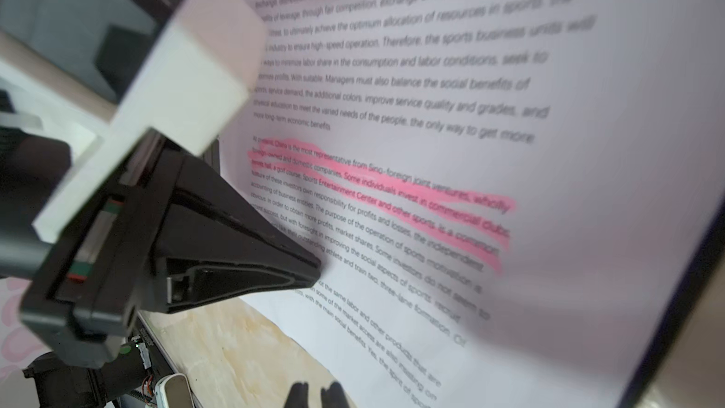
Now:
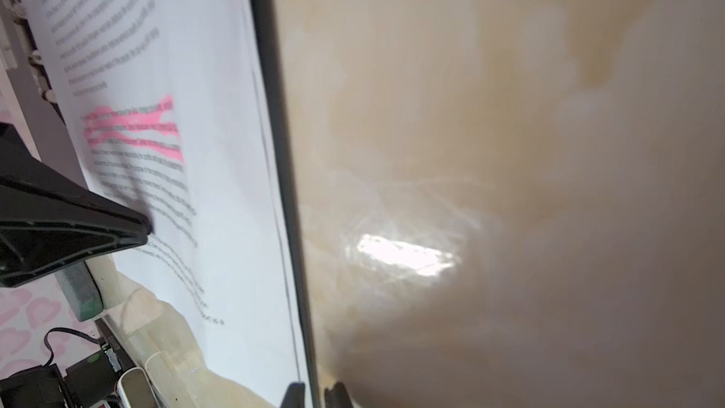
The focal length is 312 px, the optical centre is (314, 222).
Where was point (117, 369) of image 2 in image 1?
[147, 366]
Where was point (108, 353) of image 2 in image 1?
[139, 347]
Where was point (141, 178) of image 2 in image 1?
[334, 225]
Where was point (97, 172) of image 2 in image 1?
[251, 193]
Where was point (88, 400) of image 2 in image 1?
[113, 394]
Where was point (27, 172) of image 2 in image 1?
[236, 204]
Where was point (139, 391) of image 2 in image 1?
[180, 400]
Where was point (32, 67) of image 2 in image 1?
hidden
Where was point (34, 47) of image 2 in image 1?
hidden
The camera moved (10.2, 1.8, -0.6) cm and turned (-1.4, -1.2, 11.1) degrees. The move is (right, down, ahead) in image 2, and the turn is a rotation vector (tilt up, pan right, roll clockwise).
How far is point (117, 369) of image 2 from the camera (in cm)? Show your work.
Same point in image 1: (147, 366)
Lens distortion: small, but non-square pixels can throw off triangulation
Depth ≈ 45.5 cm
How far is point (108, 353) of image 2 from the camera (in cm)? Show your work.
Same point in image 1: (139, 347)
Lens distortion: small, but non-square pixels can throw off triangulation
Depth ≈ 46.0 cm
